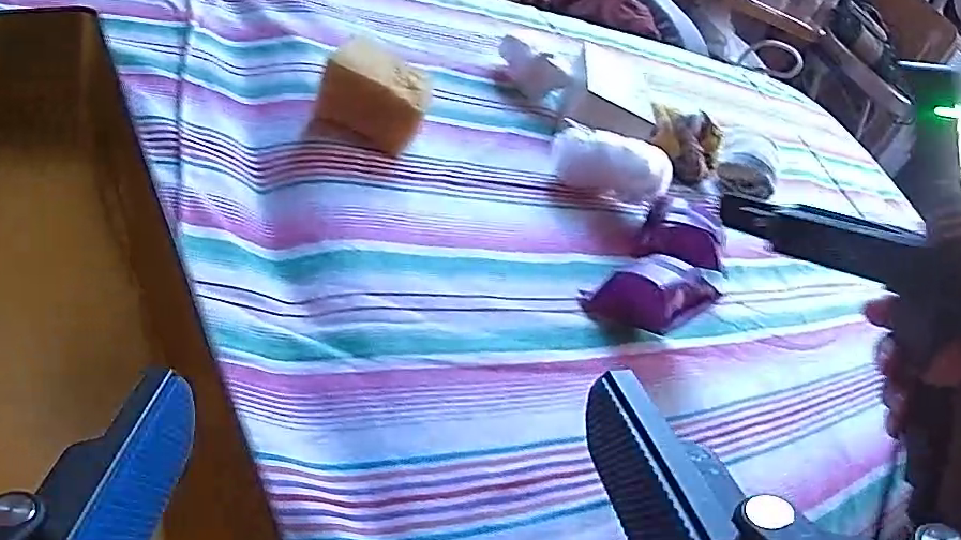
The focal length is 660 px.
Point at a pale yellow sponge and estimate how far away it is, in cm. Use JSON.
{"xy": [370, 94], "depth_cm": 34.8}
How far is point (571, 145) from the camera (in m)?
0.395
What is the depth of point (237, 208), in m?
0.301
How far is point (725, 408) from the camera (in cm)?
29.7
